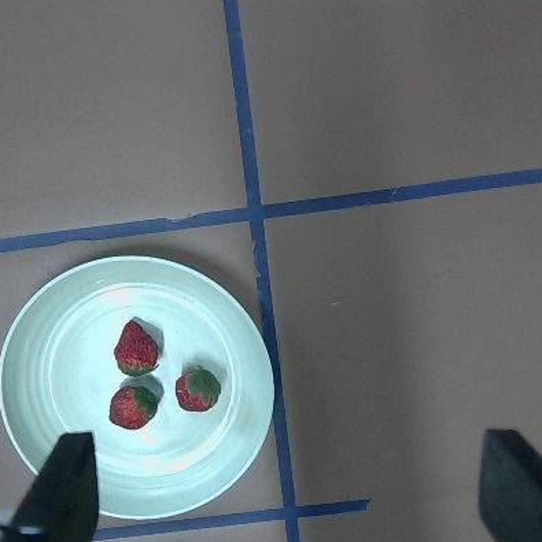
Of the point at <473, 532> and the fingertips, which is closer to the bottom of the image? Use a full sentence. The point at <473, 532> is nearer the bottom of the image than the fingertips.
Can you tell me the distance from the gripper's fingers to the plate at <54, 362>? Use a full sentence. From the end effector fingertips to the plate at <54, 362> it is 35.2 cm.
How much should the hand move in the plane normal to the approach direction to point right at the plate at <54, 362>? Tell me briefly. Move 15.8 cm to the left and 7.9 cm down.
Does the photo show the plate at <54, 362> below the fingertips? No.
